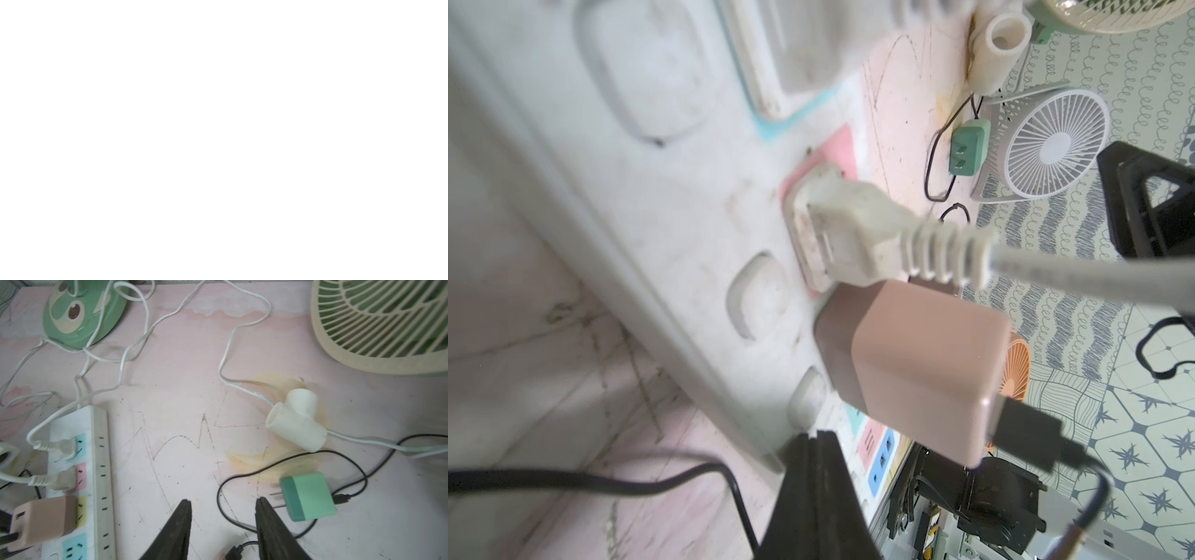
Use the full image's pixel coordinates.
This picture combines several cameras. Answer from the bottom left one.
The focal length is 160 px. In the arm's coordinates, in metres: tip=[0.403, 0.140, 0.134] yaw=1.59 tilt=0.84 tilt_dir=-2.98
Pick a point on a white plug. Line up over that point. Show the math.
White plug: at (60, 447)
Going straight down, the gripper lands at: (236, 493)
Error right in the picture ≈ -0.237 m
Error up in the picture ≈ 0.053 m
Picture right, in the arm's axes = (cos(yaw), sin(yaw)) = (cos(1.59), sin(1.59)) = (-0.019, 1.000)
Picture up, in the arm's axes = (-sin(yaw), cos(yaw)) = (-1.000, -0.019)
Move = error right * picture right + error up * picture up = -0.237 * (-0.019, 1.000) + 0.053 * (-1.000, -0.019) = (-0.048, -0.238) m
New position = tip + move = (0.403, 0.140) + (-0.048, -0.238) = (0.355, -0.098) m
Distance to move = sqrt((-0.048)^2 + (-0.238)^2) = 0.243 m
Already lined up (within 0.02 m)? 0.243 >= 0.02, so no
